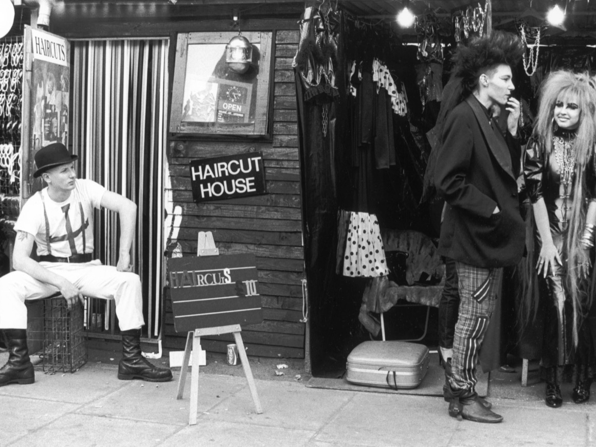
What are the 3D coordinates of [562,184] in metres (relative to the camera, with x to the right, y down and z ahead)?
(1.72, -0.25, 5.09)

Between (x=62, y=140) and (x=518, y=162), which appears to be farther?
(x=62, y=140)

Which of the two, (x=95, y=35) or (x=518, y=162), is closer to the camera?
(x=518, y=162)

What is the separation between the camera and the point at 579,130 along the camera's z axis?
5000 millimetres

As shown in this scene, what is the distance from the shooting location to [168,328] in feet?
21.4

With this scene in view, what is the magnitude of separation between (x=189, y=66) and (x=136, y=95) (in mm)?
605

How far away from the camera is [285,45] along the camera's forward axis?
6.15m

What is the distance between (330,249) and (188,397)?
1.45m

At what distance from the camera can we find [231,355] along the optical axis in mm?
6269

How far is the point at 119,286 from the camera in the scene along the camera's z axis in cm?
580

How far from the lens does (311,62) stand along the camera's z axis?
529 centimetres

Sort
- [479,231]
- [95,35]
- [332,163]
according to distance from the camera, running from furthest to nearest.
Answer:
1. [95,35]
2. [332,163]
3. [479,231]

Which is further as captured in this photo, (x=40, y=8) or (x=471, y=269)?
(x=40, y=8)

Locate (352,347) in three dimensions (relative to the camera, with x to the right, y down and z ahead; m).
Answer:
(0.44, 1.00, 6.39)

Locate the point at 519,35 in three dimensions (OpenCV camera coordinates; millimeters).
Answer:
(1588, -1348, 5643)

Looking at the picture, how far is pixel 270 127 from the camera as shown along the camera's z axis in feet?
20.3

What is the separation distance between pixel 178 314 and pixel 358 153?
6.55 ft

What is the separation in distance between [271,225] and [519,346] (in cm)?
210

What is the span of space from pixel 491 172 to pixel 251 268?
164cm

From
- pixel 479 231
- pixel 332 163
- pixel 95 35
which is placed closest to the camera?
pixel 479 231

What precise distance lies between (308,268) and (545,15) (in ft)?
8.11

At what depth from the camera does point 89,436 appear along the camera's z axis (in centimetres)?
463

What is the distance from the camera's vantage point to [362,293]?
654 cm
